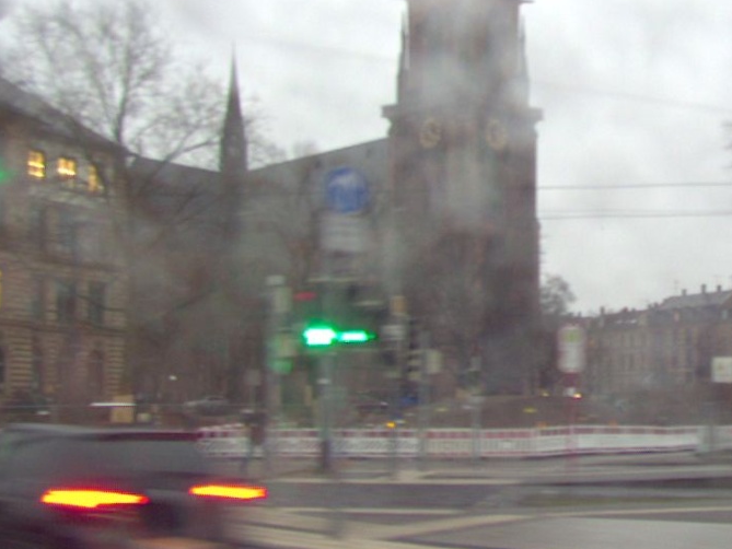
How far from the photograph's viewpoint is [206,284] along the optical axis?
6021 cm

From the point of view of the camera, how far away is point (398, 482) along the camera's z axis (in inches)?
1003

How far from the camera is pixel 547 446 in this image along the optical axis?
3810cm

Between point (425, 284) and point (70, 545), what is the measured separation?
54.0m

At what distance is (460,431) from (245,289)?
11773 millimetres

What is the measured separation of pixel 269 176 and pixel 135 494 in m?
55.0

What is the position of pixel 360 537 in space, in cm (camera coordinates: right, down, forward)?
(-5, 328, 1388)

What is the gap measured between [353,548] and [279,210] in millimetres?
41514

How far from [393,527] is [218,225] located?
41.5 m

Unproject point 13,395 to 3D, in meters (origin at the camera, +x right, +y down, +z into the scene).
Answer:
(-21.14, 7.34, 70.00)

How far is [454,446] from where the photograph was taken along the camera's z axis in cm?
3888

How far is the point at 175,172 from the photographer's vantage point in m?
58.1

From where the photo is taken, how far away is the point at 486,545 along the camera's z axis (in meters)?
12.6

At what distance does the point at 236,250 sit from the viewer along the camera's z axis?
51341mm

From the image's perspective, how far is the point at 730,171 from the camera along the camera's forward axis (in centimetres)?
5242

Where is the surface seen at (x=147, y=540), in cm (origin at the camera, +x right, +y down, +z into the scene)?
(-147, 179, 764)

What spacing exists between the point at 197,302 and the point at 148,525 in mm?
47670

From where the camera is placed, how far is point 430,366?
28.4m
